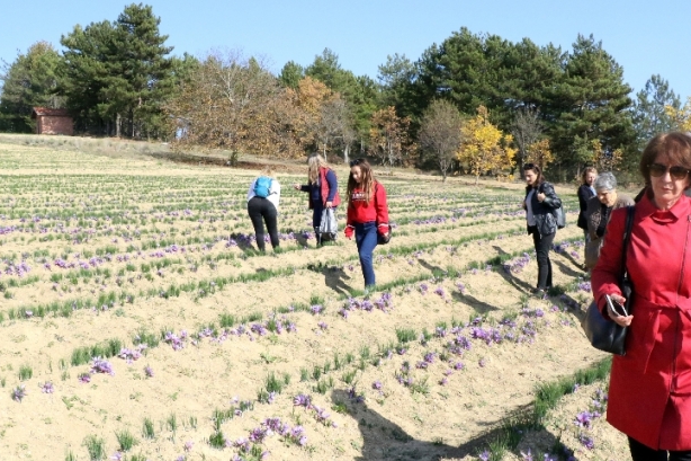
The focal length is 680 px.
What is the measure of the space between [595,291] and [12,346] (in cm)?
663

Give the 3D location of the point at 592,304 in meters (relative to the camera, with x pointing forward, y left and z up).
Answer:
(3.74, -1.36, -0.41)

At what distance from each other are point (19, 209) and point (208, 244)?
857cm

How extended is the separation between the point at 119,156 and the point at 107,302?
49.1 m

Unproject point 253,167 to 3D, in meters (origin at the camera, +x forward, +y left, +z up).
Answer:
(53.18, 7.12, 4.87)

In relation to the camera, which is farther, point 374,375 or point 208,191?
point 208,191

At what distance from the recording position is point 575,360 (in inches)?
338

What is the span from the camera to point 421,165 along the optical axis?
7044 cm

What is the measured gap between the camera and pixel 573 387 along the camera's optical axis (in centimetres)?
637

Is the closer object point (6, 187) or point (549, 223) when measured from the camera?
point (549, 223)

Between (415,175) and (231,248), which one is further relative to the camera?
(415,175)

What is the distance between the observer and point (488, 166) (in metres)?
57.2

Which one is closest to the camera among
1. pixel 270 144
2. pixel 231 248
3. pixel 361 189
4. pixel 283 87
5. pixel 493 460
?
pixel 493 460

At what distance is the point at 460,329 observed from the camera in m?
8.54

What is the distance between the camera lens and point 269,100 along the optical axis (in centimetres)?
5114

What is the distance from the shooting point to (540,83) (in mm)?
63732

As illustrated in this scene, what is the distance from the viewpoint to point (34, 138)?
2593 inches

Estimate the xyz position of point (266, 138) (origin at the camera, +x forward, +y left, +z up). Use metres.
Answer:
(50.11, 5.79, 6.71)

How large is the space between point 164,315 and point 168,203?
14.1 metres

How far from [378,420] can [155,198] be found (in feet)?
63.3

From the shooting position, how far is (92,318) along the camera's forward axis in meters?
8.68

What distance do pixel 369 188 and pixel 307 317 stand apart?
203cm

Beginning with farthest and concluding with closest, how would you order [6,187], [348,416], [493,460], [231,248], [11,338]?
[6,187] → [231,248] → [11,338] → [348,416] → [493,460]
